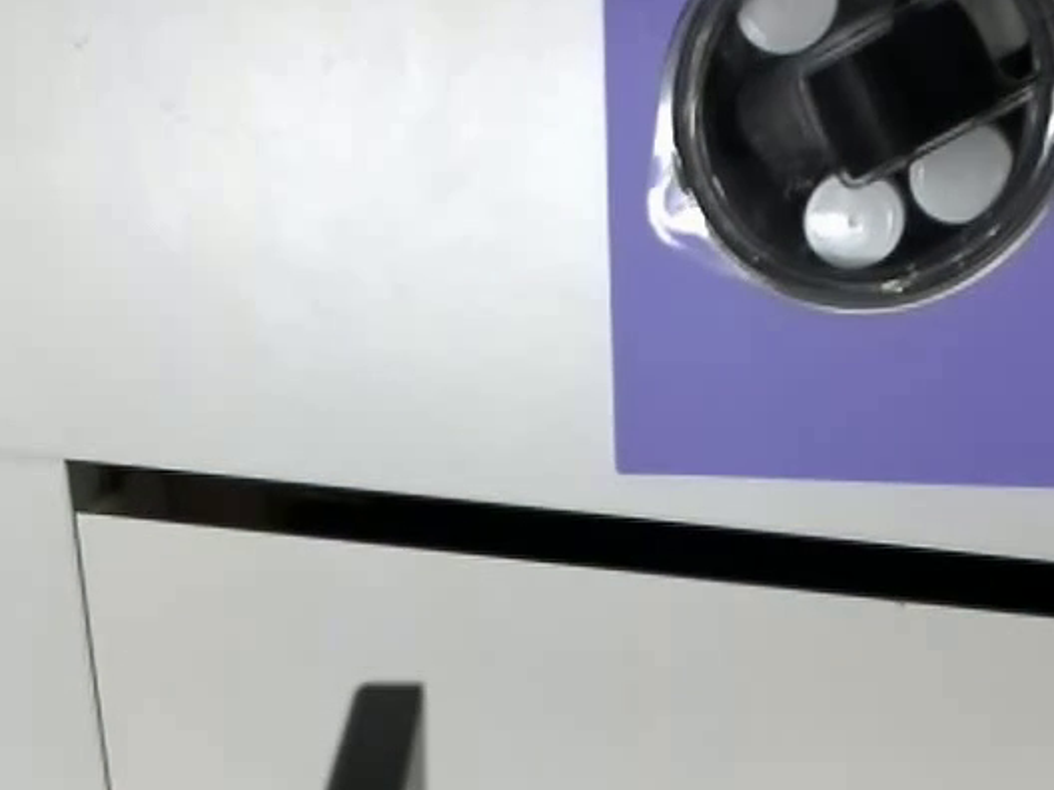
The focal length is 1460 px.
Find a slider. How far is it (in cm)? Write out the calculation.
Location: (901, 84)
Edges: (823, 132), (981, 39)
Apparent size = √((981 − 823)² + (132 − 39)²) = 183 px
True size ≈ 3.5 cm
Depth = focal length × true size / apparent size = 1460 × 3.5 / 183 = 27.9 cm
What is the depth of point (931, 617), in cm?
45.1
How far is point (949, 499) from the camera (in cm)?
43.3
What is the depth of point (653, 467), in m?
0.444
